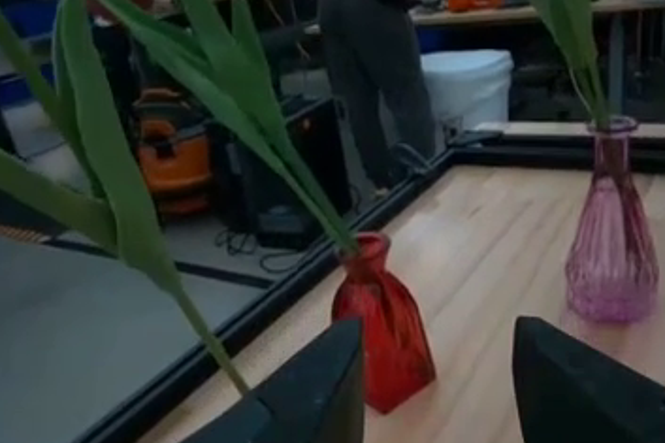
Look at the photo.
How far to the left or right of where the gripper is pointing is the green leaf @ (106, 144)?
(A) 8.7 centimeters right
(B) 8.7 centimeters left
(B) 8.7 centimeters left
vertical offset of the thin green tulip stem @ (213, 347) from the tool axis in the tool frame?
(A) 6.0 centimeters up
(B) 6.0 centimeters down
(B) 6.0 centimeters down
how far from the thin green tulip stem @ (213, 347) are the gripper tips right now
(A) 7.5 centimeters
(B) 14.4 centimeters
(B) 14.4 centimeters
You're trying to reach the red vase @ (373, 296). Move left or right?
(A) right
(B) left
(B) left
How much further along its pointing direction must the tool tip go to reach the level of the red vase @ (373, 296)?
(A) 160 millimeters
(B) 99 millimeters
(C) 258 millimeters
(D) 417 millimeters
(C) 258 millimeters
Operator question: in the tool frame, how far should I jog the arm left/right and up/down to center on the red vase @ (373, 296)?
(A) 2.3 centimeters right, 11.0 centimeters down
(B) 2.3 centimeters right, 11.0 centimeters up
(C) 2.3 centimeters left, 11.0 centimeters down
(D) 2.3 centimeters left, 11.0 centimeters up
(C) 2.3 centimeters left, 11.0 centimeters down
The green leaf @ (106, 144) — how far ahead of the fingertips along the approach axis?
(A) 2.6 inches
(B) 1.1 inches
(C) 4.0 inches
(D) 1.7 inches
(A) 2.6 inches
